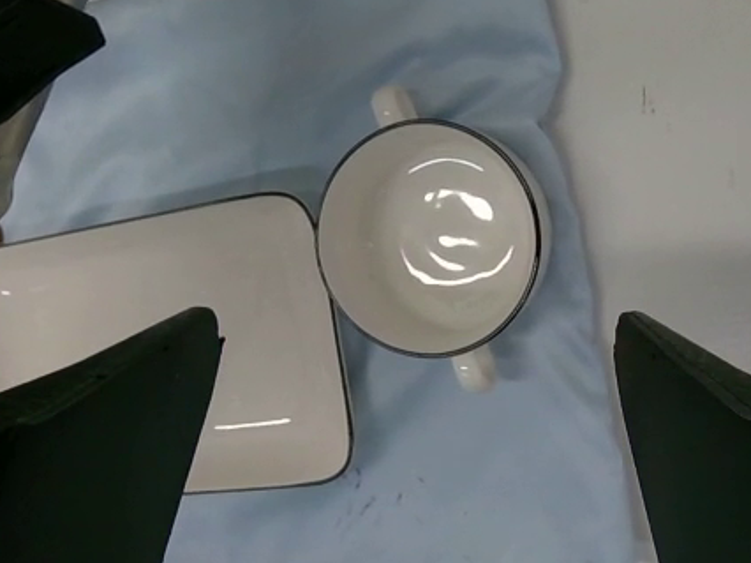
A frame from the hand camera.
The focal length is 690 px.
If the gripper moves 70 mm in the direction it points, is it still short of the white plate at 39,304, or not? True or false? True
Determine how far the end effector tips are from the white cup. The fingertips are 199 mm from the white cup.
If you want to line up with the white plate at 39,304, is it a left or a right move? From what I can see, left.
